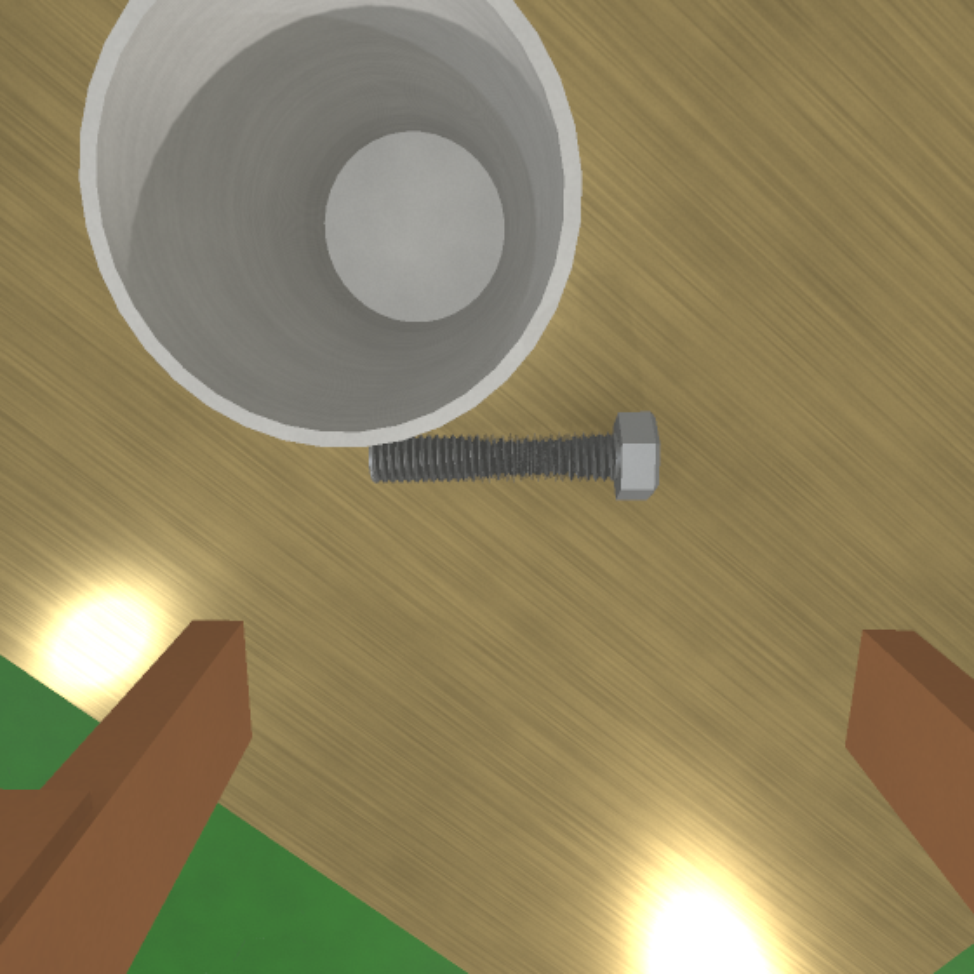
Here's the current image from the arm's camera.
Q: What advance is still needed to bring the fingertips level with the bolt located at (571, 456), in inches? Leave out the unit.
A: 4.8
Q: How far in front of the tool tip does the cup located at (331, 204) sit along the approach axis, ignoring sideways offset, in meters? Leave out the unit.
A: 0.137
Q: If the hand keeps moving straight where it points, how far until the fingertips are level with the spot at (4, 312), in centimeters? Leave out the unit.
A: 14.7
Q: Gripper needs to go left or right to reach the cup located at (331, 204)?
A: left
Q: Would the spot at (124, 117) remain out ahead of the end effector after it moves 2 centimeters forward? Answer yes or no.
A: Yes
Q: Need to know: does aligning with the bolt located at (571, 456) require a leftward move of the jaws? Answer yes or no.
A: No
